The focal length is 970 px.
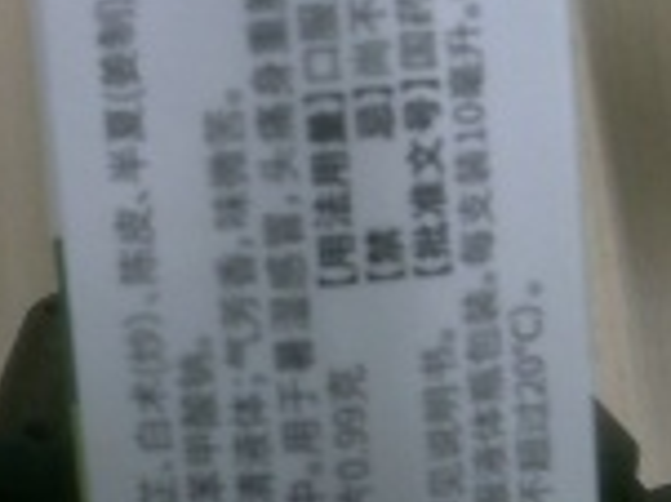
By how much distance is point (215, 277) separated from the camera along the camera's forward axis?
2.73 inches

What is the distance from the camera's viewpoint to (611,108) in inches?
6.05

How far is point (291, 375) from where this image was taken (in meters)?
0.060

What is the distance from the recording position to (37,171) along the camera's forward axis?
0.139 m

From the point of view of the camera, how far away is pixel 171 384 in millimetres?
59

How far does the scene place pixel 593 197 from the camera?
0.506 ft

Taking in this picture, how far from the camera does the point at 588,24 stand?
152mm

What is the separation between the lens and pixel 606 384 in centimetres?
15.7

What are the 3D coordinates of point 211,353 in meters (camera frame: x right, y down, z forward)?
(-0.008, 0.006, 0.059)

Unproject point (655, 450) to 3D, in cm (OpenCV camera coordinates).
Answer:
(4.9, 3.2, 16.0)

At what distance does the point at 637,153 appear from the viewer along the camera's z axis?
0.155m
